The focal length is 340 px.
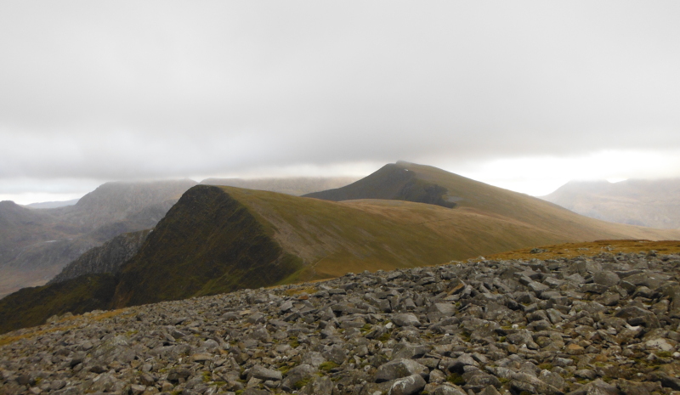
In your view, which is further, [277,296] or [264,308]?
[277,296]

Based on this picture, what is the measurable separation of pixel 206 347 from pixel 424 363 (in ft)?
35.6

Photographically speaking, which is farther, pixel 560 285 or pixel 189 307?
pixel 189 307

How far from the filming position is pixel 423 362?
10648mm

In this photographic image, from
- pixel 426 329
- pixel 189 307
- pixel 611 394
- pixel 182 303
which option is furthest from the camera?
pixel 182 303

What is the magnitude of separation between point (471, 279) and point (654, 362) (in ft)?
38.5

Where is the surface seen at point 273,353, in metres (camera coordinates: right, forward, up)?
(-2.81, 14.52, -6.59)

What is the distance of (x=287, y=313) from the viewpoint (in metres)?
21.7

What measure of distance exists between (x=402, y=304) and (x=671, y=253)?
2707cm

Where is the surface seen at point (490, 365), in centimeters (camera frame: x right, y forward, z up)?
(426, 978, -477)

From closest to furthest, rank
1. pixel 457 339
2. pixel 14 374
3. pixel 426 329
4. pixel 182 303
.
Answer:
1. pixel 457 339
2. pixel 426 329
3. pixel 14 374
4. pixel 182 303

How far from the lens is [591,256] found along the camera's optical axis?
2961cm

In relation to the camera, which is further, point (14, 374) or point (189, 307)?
point (189, 307)

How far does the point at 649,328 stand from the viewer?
1061 cm

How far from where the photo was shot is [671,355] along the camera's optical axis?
8.95 meters

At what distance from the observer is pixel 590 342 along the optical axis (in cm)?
1045

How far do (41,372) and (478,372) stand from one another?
66.1 ft

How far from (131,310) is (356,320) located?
2055 inches

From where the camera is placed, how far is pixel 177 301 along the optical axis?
51.2 meters

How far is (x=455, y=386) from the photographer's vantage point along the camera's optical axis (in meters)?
8.84

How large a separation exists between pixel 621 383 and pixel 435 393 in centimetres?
414

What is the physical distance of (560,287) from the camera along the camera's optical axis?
16.3 metres

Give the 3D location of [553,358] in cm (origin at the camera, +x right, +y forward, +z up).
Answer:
(600, 968, -453)
